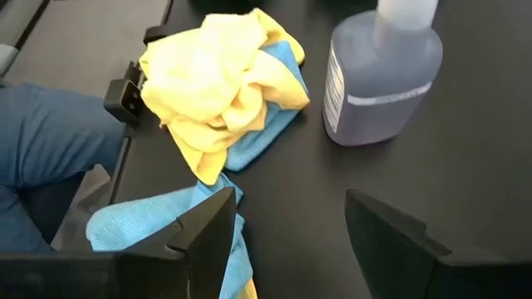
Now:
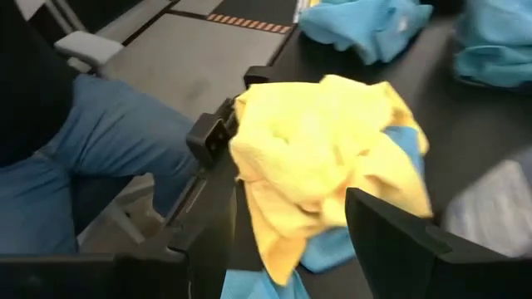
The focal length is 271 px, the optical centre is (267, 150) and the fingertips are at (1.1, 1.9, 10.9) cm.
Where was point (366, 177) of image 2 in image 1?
[249, 85]
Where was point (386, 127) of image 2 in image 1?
[264, 46]
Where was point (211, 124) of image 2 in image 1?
[122, 87]
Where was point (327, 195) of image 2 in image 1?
[225, 108]
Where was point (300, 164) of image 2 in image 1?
[197, 91]
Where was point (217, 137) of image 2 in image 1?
[132, 97]
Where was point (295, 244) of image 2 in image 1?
[218, 156]
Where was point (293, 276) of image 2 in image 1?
[221, 177]
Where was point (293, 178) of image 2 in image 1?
[196, 103]
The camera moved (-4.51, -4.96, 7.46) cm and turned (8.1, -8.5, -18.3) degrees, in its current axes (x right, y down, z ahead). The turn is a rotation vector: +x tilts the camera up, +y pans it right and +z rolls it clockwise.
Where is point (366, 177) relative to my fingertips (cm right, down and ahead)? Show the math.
Same point in image 1: (249, 85)
Lens distortion: small
Corrected for the turn = (249, 85) rotated by (-8.1, 8.5, 18.3) degrees = (304, 128)
Shift in x = 304 − 366 = -62 px
Pixels from centre = 304 − 267 = 37 px
Depth = (focal length × move right − pixels from centre × move ahead) ÷ shift = (271 × (-4.51) − 37 × 7.46) ÷ (-62) = (-1222.21 − 276.02) ÷ (-62) = -1498.23 ÷ (-62) = 24.2 cm
Right of the camera = (x − centre x) × depth ÷ focal length = (366 − 267) × 24.2 ÷ 271 = 8.8 cm
Down from the camera = (y − centre y) × depth ÷ focal length = (177 − 150) × 24.2 ÷ 271 = 2.4 cm
From the fingertips = (right, down, depth) − fingertips = (8.8, 2.4, 24.2) − (1.1, 1.9, 10.9) = (7.7, 0.5, 13.3) cm
If I closed now, would that point be between the fingertips? no
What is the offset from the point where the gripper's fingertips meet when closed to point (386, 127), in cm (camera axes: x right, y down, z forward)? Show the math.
Same point in image 1: (264, 46)
Lens distortion: small
Corrected for the turn = (264, 46) rotated by (-8.1, 8.5, 18.3) degrees = (329, 96)
Shift in x = 329 − 386 = -57 px
Pixels from centre = 329 − 267 = 62 px
Depth = (focal length × move right − pixels from centre × move ahead) ÷ shift = (271 × (-4.51) − 62 × 7.46) ÷ (-57) = (-1222.21 − 462.52) ÷ (-57) = -1684.73 ÷ (-57) = 29.6 cm
Right of the camera = (x − centre x) × depth ÷ focal length = (386 − 267) × 29.6 ÷ 271 = 13.0 cm
Down from the camera = (y − centre y) × depth ÷ focal length = (127 − 150) × 29.6 ÷ 271 = -2.5 cm
From the fingertips = (right, down, depth) − fingertips = (13.0, -2.5, 29.6) − (1.1, 1.9, 10.9) = (11.9, -4.4, 18.7) cm
If I closed now, would that point be between the fingertips? no
